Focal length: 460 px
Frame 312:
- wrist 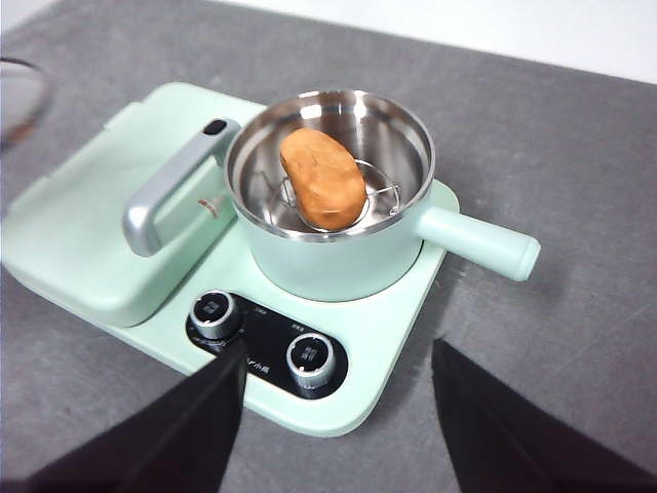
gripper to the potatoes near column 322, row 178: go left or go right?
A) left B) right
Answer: A
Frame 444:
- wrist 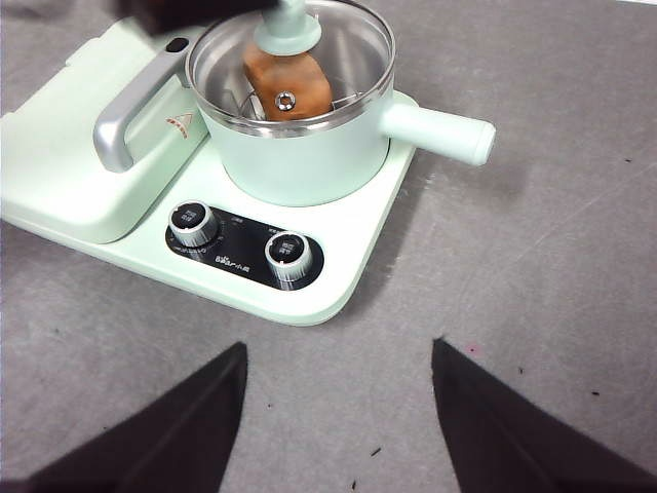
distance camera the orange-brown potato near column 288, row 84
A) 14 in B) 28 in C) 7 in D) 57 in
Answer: A
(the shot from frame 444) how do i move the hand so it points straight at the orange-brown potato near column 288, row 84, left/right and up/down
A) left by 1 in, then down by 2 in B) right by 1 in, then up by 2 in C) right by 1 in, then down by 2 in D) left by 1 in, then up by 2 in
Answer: D
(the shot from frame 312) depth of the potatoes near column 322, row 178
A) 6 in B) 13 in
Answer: B
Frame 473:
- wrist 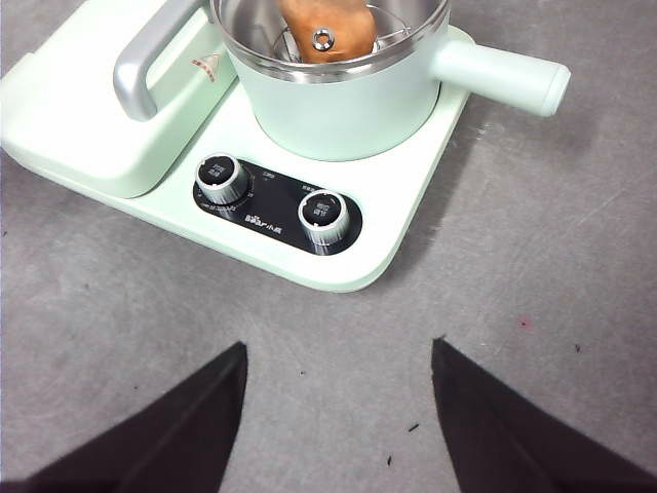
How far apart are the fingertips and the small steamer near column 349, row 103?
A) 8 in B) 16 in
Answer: A
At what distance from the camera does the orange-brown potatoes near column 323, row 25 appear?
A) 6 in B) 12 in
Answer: B
